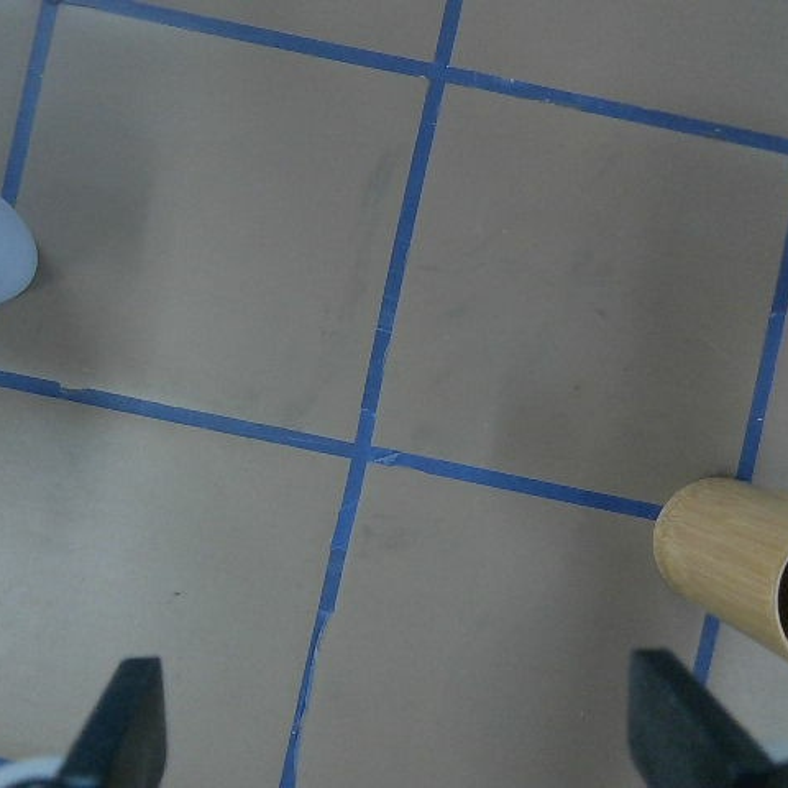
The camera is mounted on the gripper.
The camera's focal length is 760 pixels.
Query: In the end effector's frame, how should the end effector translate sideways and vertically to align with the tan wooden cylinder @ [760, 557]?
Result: right: 19.2 cm, then down: 4.3 cm
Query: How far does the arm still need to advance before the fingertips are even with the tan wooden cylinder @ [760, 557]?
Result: ~20.3 cm
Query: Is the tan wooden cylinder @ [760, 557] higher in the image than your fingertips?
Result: yes
